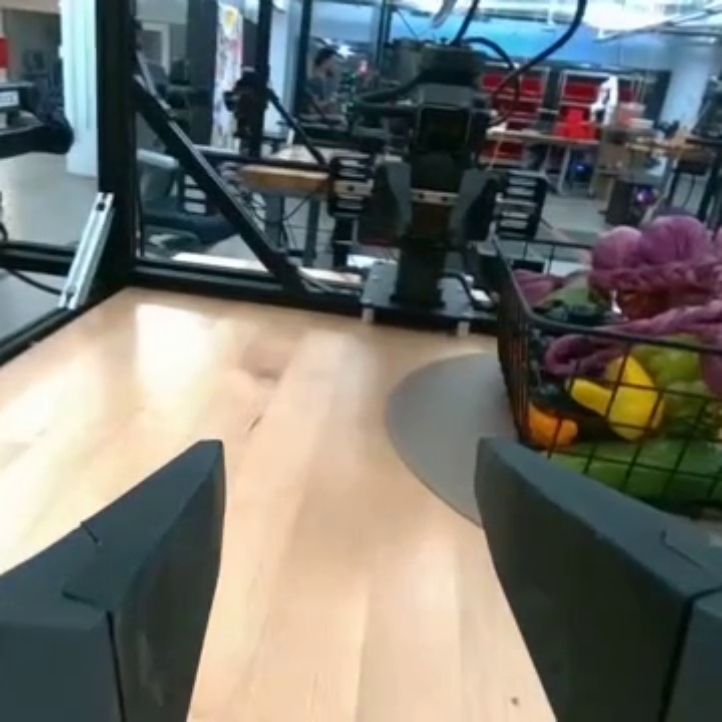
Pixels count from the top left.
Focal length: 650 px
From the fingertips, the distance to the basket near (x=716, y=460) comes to 0.40m.
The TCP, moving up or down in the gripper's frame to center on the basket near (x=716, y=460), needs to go 0.15m down.
